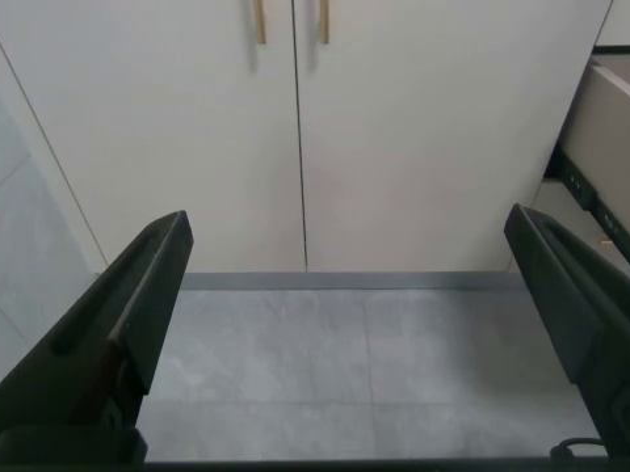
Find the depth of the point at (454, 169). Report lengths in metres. 0.699 metres
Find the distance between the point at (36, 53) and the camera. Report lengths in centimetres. 57.1 centimetres
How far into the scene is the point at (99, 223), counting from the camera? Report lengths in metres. 0.787 metres
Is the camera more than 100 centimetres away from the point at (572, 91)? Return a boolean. false
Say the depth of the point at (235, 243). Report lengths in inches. 32.3 inches
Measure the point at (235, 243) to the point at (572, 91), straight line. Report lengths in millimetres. 607 millimetres
